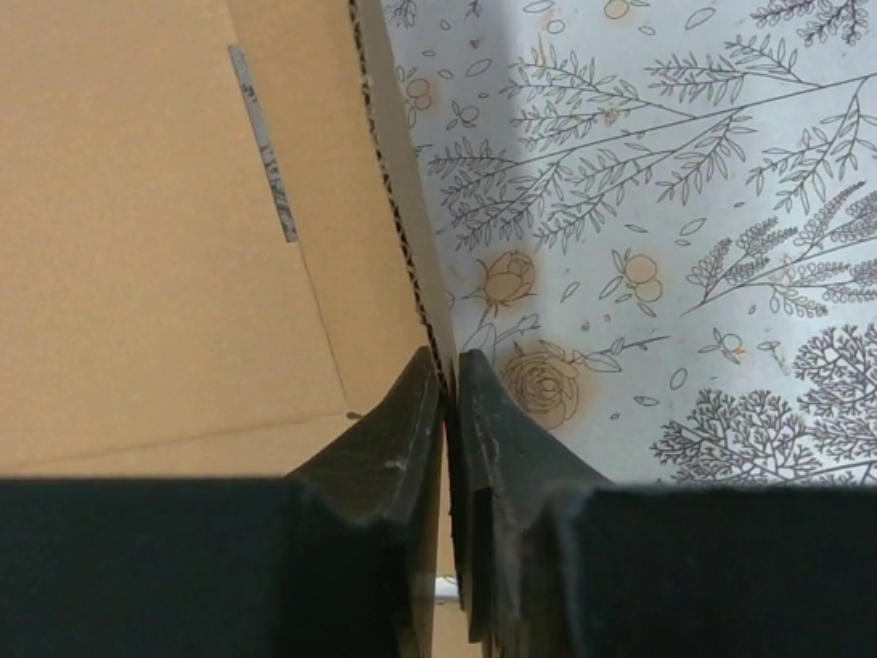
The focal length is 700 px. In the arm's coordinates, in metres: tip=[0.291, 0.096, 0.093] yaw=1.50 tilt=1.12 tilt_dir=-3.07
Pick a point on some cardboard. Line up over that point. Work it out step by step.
Cardboard: pixel (53, 305)
Spot straight below the gripper: (529, 393)
Error right in the picture ≈ -0.157 m
Error up in the picture ≈ 0.030 m
Picture right, in the arm's axes = (cos(yaw), sin(yaw)) = (cos(1.50), sin(1.50)) = (0.071, 0.997)
Picture up, in the arm's axes = (-sin(yaw), cos(yaw)) = (-0.997, 0.071)
Move = error right × picture right + error up × picture up = -0.157 × (0.071, 0.997) + 0.030 × (-0.997, 0.071) = (-0.041, -0.154) m
Goal = tip + move = (0.291, 0.096) + (-0.041, -0.154) = (0.250, -0.058) m
Length of the move = √((-0.041)² + (-0.154)²) = 0.159 m
Lined up before the move (within 0.02 m)? 0.159 ≥ 0.02, so no
